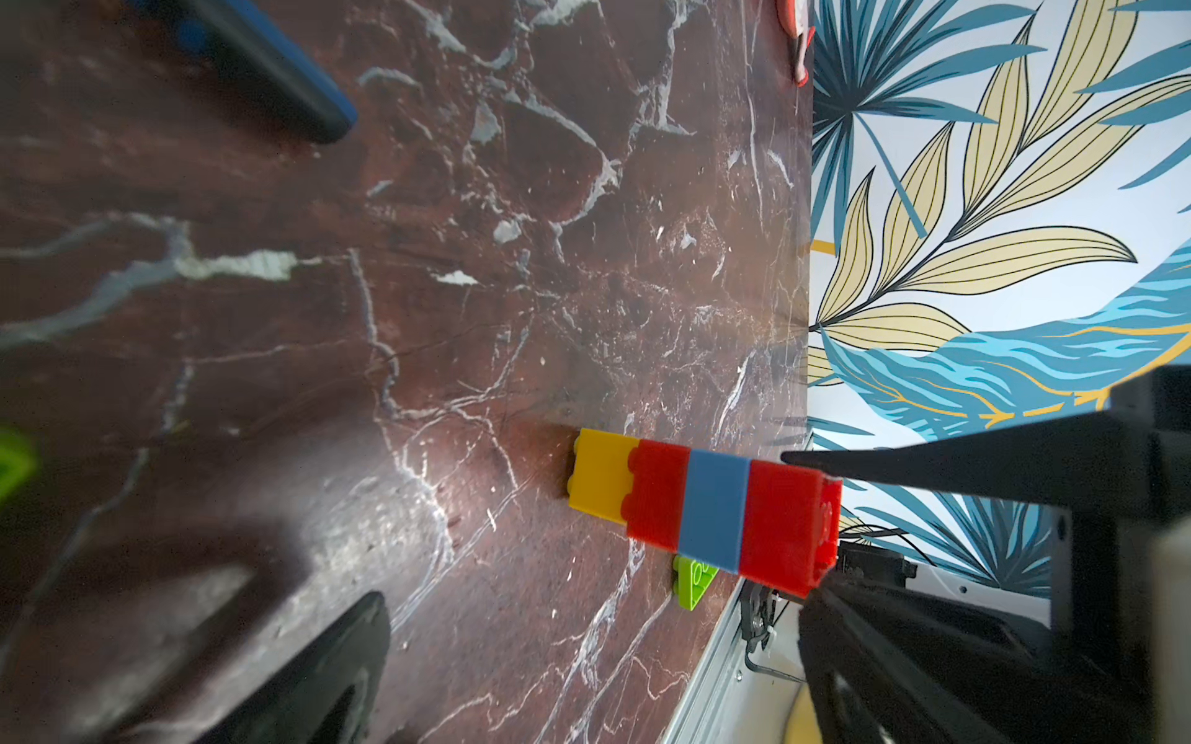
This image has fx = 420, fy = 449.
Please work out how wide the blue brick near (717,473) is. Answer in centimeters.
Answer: 1.9 centimeters
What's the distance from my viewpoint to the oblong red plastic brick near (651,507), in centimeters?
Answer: 14.3 centimeters
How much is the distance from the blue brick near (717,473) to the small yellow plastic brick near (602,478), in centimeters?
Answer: 5.2 centimeters
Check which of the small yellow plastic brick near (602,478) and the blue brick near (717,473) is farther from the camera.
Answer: the small yellow plastic brick
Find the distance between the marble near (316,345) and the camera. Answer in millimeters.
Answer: 102 millimeters
